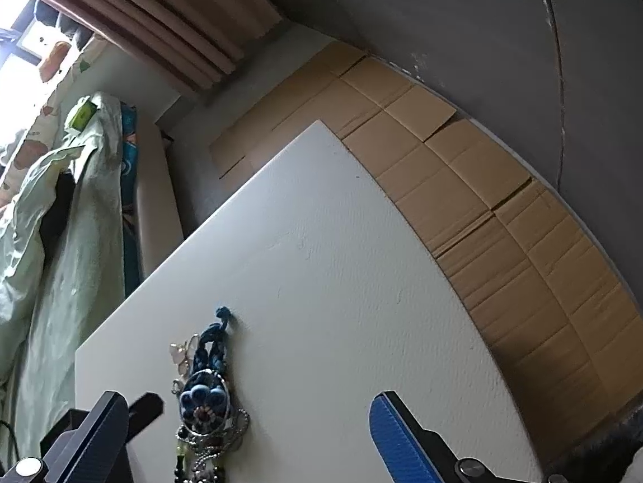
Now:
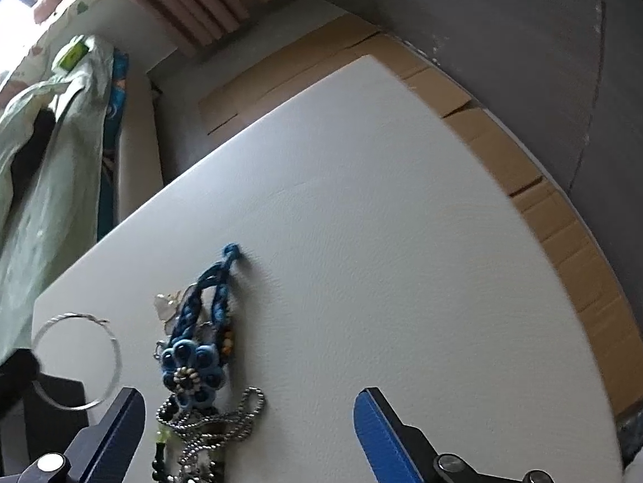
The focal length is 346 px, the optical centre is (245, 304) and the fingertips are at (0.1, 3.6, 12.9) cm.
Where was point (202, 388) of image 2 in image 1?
[216, 419]
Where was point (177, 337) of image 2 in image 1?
[192, 382]
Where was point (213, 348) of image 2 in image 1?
[221, 390]
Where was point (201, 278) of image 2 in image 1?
[203, 335]
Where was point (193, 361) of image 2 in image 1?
[208, 401]
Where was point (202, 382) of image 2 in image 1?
[216, 416]
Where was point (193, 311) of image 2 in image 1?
[202, 361]
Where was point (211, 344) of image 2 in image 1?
[217, 386]
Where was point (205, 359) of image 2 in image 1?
[217, 399]
